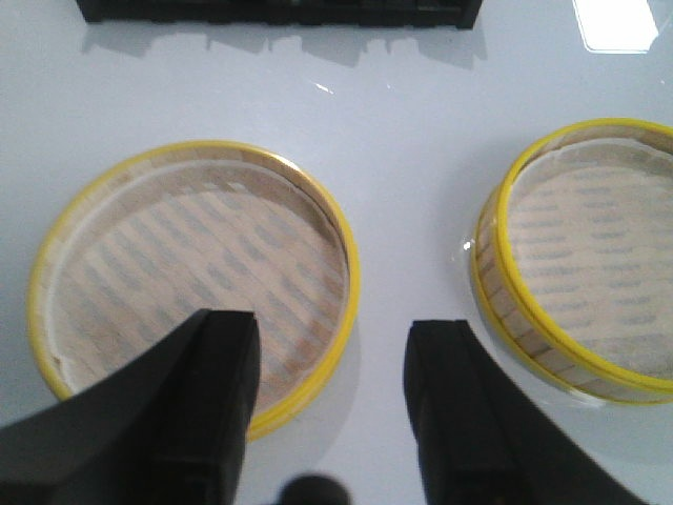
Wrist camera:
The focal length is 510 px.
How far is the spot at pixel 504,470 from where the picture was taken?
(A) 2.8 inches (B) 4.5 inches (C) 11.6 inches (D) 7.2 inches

(A)

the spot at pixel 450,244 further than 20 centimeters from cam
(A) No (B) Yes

(B)

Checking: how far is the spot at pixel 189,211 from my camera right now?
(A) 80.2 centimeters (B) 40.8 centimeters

(B)

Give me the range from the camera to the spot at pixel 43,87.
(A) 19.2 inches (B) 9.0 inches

(A)

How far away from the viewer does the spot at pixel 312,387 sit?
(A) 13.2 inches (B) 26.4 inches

(A)

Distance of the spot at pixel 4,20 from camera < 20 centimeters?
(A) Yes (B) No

(B)

